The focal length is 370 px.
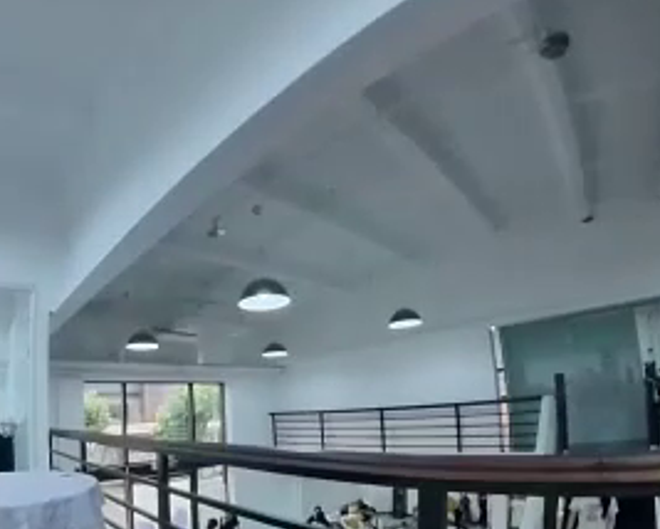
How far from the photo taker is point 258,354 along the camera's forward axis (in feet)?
23.764

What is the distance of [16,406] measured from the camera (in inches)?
112.48

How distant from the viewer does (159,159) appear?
192.6cm

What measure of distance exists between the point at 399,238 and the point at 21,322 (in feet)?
18.043

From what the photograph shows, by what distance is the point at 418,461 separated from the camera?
0.819 meters

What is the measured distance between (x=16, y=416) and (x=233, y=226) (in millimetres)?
3739

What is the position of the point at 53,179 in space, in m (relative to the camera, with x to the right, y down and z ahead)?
(-2.890, -1.105, 3.420)

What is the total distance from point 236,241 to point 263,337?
262.9 cm

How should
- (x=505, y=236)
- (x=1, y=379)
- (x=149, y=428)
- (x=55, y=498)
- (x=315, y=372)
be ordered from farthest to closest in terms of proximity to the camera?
(x=315, y=372) > (x=505, y=236) > (x=149, y=428) > (x=1, y=379) > (x=55, y=498)

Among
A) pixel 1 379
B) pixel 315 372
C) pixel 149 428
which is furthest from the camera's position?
pixel 315 372

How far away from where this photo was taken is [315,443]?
6995mm

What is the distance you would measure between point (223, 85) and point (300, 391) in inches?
268.08

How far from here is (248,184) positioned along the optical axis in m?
4.396

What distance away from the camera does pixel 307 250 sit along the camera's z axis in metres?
6.201

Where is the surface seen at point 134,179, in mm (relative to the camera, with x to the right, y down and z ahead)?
(-1149, -575, 2121)

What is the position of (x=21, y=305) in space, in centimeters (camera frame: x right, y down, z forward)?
(-314.4, 26.1, 301.2)

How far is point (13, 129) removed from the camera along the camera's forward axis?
270.0 cm

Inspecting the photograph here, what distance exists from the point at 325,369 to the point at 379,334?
133.9 cm

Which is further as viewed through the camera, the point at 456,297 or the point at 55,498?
the point at 456,297

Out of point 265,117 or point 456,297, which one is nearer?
point 265,117

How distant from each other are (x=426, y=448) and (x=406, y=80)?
19.193ft

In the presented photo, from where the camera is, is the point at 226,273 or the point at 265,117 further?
the point at 226,273

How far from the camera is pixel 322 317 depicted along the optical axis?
7.734m
